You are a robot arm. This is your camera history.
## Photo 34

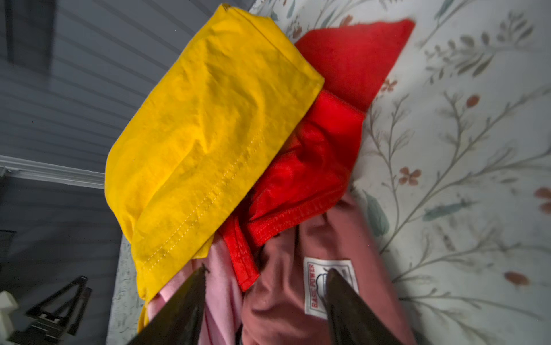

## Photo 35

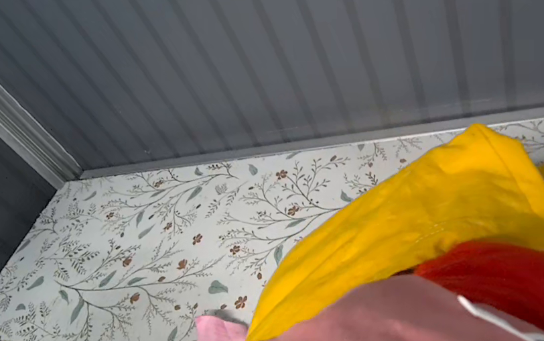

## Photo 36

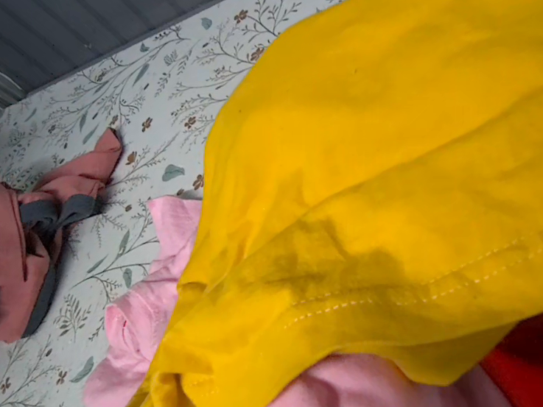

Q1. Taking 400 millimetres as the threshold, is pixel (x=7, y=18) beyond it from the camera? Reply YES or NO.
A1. YES

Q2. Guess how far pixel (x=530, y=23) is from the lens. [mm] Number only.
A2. 156

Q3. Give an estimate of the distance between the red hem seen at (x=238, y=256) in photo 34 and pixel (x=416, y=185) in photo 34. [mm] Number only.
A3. 140

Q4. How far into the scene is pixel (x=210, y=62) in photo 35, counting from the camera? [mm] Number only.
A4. 677

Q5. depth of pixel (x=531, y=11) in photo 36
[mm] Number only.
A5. 159

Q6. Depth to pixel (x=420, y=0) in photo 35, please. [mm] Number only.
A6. 511

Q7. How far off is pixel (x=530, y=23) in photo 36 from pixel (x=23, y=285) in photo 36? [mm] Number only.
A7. 471

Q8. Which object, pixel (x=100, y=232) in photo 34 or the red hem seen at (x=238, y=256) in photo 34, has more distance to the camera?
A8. pixel (x=100, y=232) in photo 34

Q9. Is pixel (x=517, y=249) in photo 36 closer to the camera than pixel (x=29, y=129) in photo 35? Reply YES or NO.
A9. YES

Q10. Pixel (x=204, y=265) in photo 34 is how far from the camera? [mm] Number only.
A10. 146

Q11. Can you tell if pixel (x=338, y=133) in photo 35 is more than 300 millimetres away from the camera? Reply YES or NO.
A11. YES

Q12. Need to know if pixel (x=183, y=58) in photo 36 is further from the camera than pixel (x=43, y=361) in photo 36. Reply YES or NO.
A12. YES

